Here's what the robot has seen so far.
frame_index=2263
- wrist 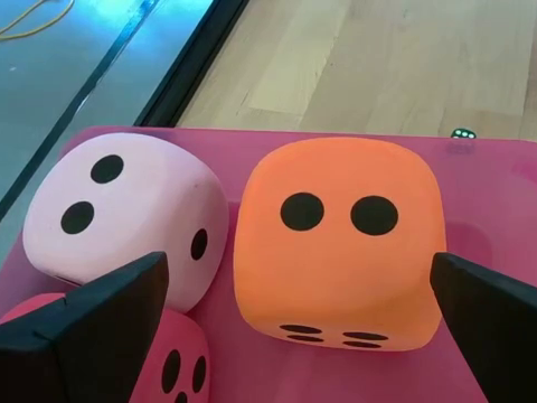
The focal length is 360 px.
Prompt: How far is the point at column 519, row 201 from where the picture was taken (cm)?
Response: around 19.9 centimetres

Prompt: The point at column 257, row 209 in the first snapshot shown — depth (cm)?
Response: around 14.7 centimetres

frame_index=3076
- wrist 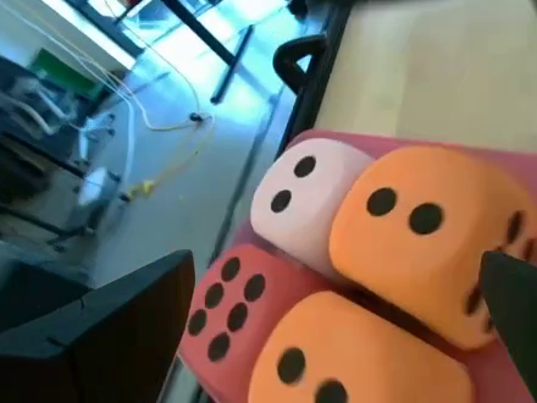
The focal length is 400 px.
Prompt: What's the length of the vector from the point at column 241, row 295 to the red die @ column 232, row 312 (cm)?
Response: around 1.1 centimetres

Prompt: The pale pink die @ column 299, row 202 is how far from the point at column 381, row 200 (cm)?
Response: around 6.0 centimetres

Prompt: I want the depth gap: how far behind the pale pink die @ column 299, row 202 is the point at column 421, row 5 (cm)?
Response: around 15.2 centimetres

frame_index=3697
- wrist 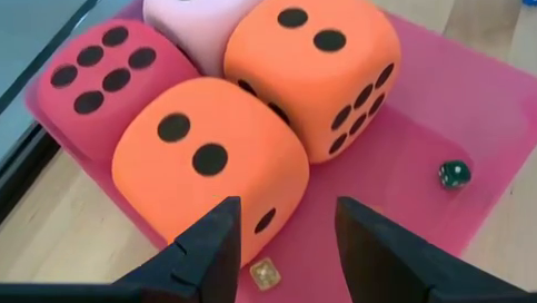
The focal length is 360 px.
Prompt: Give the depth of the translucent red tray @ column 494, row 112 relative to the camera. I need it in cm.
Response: around 25.5 centimetres

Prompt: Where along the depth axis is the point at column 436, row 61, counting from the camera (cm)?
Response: around 27.9 centimetres

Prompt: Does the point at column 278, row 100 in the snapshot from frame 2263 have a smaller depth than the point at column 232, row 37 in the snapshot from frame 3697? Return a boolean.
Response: false

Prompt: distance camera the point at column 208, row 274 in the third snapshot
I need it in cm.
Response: around 6.4 centimetres

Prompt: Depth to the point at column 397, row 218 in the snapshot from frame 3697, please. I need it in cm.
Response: around 23.7 centimetres

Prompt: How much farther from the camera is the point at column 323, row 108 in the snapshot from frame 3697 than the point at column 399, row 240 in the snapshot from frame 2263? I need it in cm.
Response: 5.3 centimetres

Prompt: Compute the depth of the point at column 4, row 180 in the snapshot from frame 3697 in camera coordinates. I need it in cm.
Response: around 26.9 centimetres

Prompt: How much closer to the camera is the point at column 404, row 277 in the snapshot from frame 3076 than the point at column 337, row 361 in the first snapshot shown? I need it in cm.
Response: 3.1 centimetres

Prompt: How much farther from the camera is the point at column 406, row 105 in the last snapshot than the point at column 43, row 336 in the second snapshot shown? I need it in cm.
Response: 20.3 centimetres

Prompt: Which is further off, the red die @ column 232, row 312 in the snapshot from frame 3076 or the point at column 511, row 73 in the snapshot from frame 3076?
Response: the point at column 511, row 73 in the snapshot from frame 3076

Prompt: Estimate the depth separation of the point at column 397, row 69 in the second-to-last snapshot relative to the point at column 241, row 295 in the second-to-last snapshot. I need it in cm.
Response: around 13.3 centimetres

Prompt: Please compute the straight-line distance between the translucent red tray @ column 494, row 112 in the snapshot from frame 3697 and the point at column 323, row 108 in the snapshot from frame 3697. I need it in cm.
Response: around 14.6 centimetres

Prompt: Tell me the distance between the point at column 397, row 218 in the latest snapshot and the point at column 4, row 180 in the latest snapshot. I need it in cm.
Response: around 29.2 centimetres

